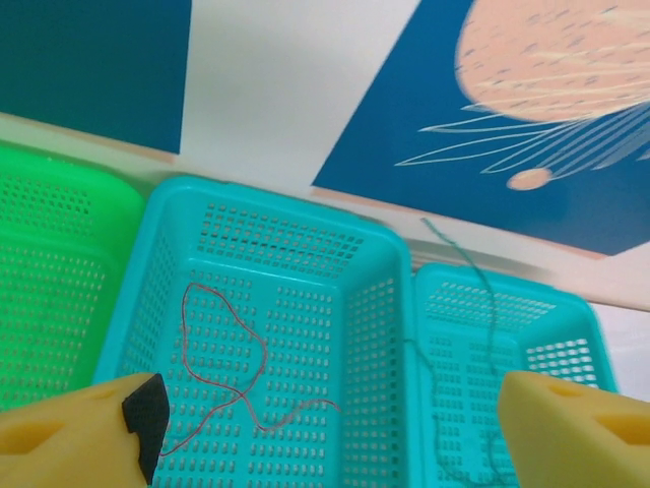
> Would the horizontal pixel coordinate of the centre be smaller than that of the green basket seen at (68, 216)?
No.
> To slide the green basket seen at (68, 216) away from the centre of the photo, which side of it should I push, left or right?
Right.
